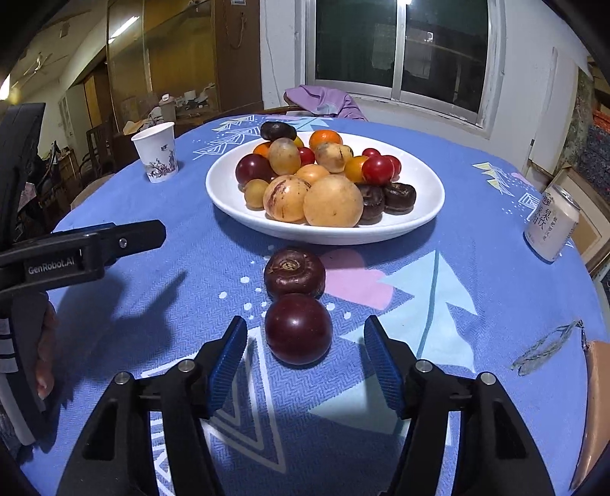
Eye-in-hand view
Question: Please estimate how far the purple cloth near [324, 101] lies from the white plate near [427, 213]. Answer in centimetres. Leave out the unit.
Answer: 102.7

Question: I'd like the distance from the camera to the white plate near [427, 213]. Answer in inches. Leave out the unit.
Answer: 6.6

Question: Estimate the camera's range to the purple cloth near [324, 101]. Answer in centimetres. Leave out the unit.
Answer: 91.5

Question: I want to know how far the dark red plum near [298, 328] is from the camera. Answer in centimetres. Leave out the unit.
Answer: 11.4

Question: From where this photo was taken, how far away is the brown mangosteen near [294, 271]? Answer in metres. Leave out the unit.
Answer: 0.153

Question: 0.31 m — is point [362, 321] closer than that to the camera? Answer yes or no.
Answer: Yes

